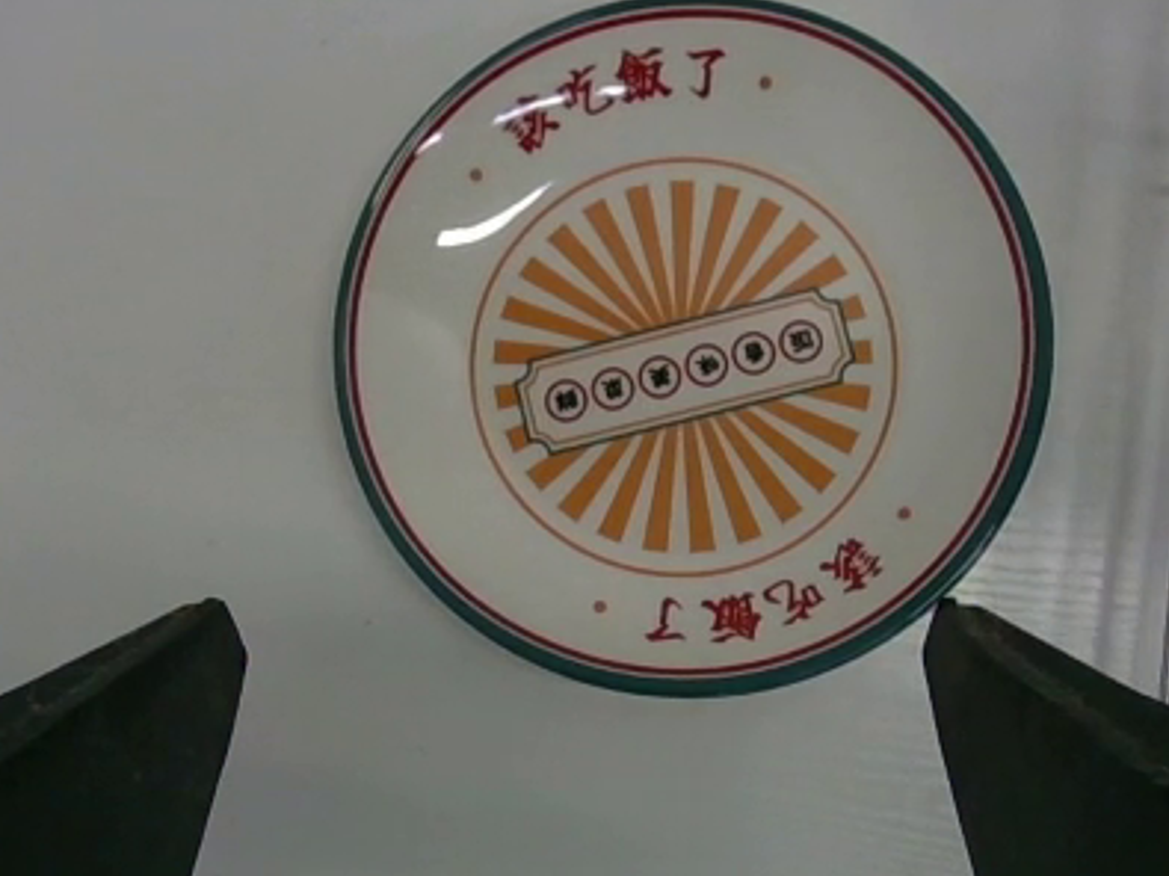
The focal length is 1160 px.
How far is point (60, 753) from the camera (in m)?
0.102
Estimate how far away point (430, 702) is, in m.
0.338
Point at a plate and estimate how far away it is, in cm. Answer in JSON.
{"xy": [694, 318], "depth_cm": 34.2}
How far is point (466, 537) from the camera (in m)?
0.333
